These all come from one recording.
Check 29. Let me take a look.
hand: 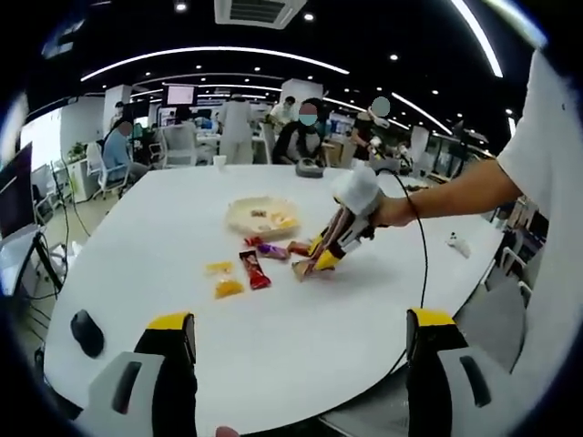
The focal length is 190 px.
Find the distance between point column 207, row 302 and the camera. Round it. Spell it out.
Twenty-nine centimetres

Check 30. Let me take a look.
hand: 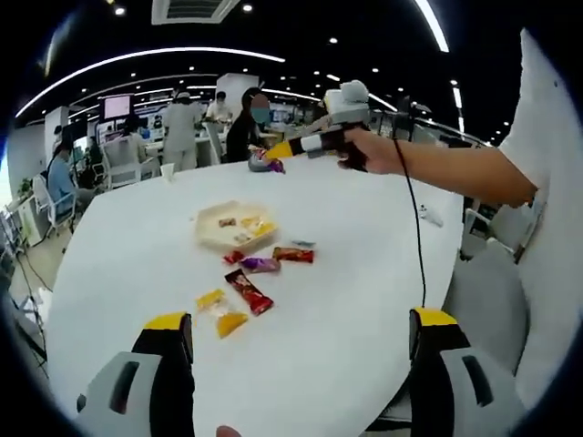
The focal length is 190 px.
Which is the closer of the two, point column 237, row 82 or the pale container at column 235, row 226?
The pale container at column 235, row 226

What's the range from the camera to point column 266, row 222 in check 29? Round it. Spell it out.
Fifty-four centimetres

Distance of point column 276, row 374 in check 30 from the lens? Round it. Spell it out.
Nineteen centimetres

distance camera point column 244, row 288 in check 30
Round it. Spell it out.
Thirty centimetres

